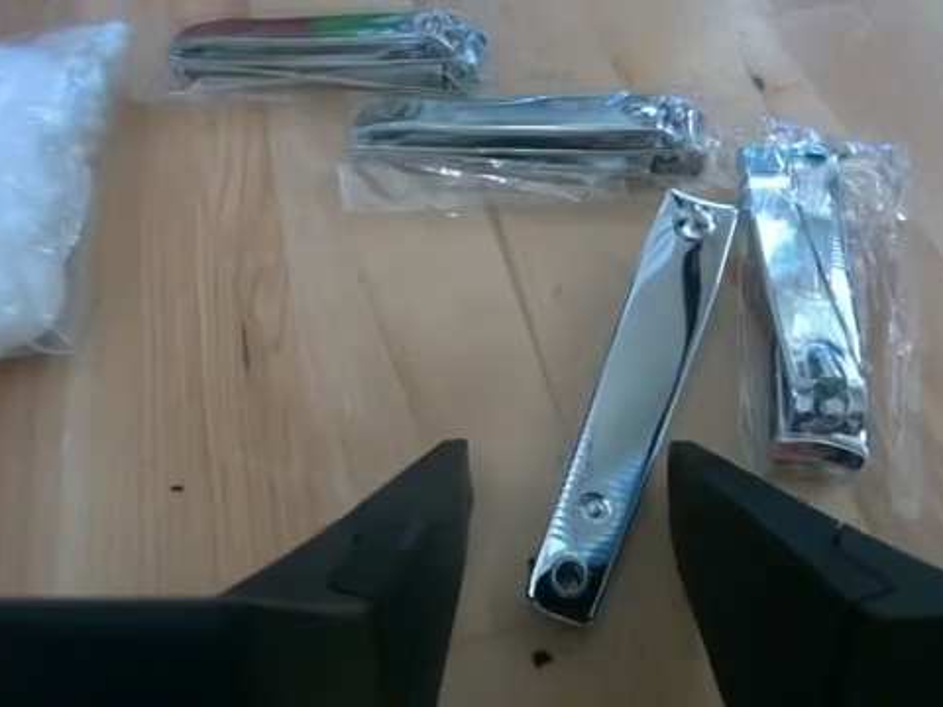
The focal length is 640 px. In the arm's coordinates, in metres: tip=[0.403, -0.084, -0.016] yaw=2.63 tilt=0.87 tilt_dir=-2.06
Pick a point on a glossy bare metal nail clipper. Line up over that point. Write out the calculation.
Glossy bare metal nail clipper: pixel (633, 421)
Where the gripper would land: (577, 470)
Error right in the picture: about 0.009 m
Error up in the picture: about 0.006 m
Picture right, in the arm's axes = (cos(yaw), sin(yaw)) = (cos(2.63), sin(2.63)) = (-0.872, 0.490)
Picture up, in the arm's axes = (-sin(yaw), cos(yaw)) = (-0.490, -0.872)
Move = error right * picture right + error up * picture up = 0.009 * (-0.872, 0.490) + 0.006 * (-0.490, -0.872) = (-0.011, -0.001) m
Target = tip + move = (0.403, -0.084) + (-0.011, -0.001) = (0.392, -0.085) m
Length of the move = sqrt((-0.011)^2 + (-0.001)^2) = 0.011 m
Already lined up (within 0.02 m)? 0.011 < 0.02, so yes
